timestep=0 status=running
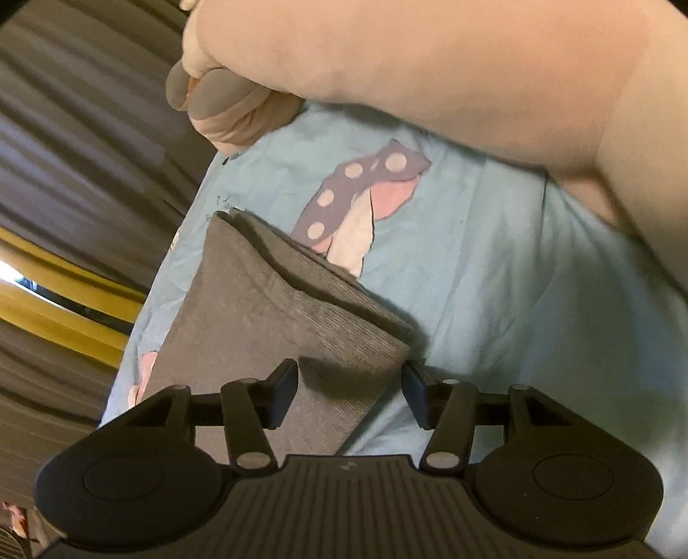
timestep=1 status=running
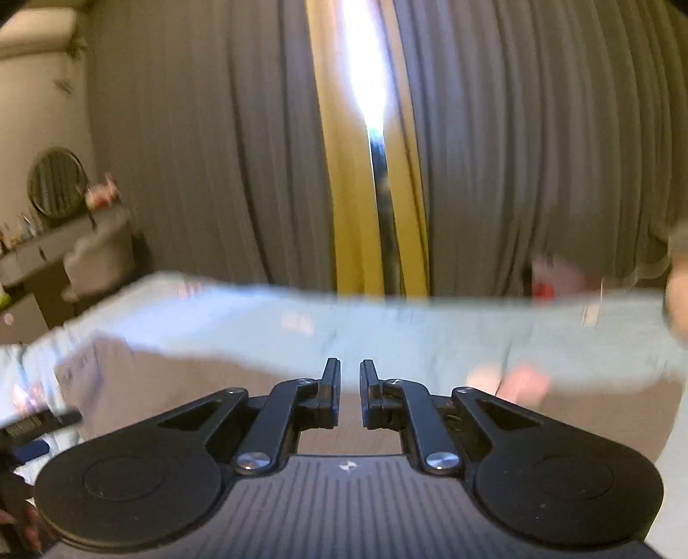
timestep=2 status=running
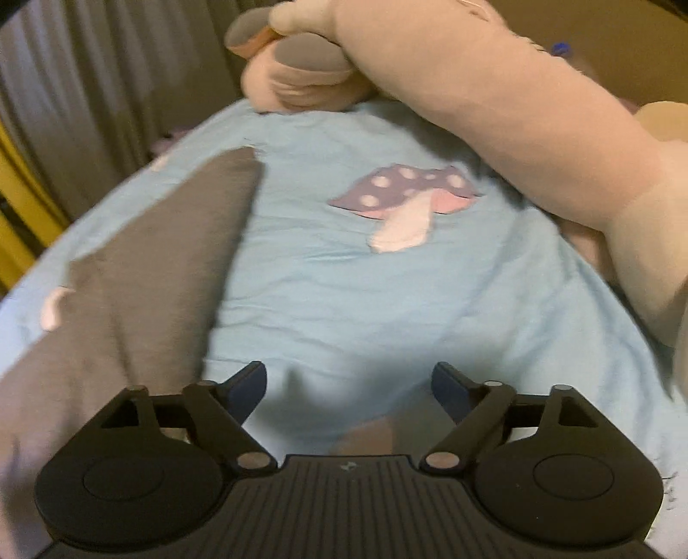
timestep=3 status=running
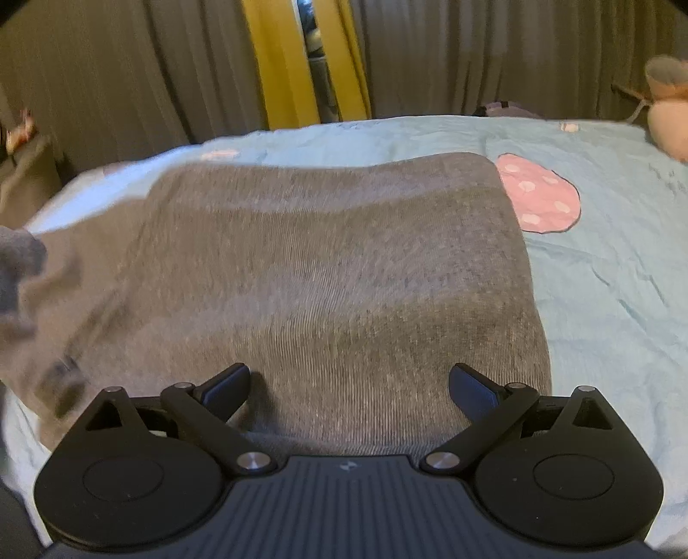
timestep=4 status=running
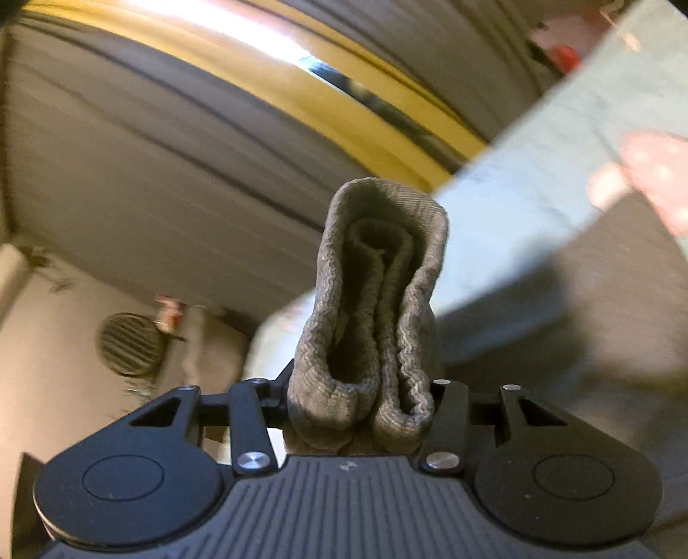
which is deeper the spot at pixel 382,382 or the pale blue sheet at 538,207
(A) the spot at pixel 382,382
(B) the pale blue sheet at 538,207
B

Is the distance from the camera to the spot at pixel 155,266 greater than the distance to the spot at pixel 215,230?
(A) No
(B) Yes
B

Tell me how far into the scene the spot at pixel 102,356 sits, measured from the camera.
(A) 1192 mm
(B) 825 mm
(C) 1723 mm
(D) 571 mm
C

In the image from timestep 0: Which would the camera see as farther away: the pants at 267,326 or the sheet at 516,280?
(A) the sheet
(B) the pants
B

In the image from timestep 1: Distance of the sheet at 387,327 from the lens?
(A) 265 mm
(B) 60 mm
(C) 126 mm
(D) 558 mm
D

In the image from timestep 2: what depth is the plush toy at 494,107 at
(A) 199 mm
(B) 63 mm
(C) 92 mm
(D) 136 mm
A

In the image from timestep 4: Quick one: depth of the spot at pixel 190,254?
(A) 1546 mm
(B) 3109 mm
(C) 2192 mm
A

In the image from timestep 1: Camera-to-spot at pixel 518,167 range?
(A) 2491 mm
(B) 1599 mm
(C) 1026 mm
C

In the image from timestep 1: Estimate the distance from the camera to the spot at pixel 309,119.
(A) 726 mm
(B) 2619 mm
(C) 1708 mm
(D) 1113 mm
D

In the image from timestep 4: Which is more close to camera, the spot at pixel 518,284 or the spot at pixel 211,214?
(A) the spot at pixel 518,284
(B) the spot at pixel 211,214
A

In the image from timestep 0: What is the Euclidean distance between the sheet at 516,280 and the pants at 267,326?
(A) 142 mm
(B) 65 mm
A

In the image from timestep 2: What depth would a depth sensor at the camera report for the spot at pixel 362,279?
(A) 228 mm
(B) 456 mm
A

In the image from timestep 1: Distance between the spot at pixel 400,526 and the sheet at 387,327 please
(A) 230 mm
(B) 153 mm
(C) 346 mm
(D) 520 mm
D

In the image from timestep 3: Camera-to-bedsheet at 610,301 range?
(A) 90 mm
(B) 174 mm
B

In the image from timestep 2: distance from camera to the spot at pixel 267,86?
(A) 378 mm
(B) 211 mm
A

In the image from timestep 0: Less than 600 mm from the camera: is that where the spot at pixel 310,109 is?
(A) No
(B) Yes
B

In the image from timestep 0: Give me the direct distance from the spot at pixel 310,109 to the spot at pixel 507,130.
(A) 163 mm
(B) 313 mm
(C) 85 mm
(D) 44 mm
B

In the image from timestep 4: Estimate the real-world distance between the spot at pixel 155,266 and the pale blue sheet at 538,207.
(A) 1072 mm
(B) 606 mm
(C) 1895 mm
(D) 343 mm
C

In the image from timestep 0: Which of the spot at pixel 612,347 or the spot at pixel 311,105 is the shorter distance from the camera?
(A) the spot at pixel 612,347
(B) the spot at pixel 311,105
A

